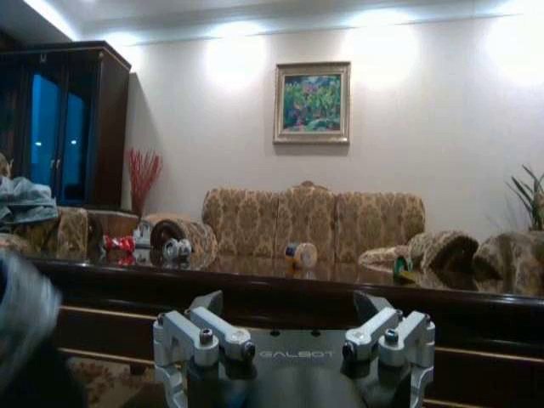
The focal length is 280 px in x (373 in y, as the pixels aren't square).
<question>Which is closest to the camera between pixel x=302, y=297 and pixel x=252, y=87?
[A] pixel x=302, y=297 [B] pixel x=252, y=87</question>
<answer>A</answer>
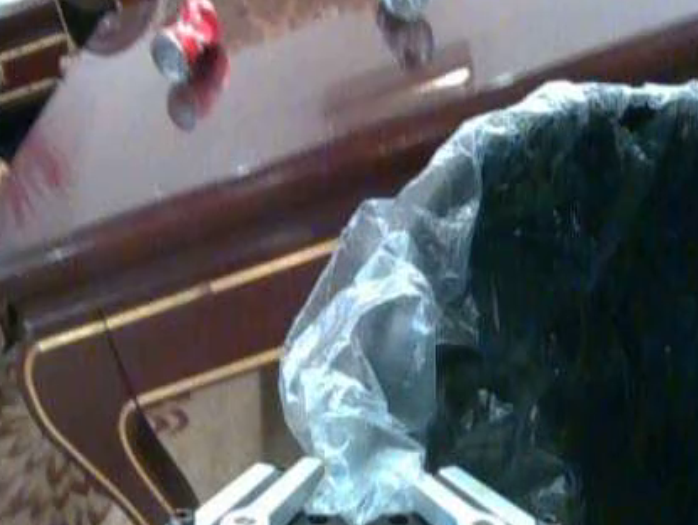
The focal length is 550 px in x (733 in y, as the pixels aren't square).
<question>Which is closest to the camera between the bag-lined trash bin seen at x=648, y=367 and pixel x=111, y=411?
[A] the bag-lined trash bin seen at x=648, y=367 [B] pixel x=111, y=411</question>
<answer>A</answer>
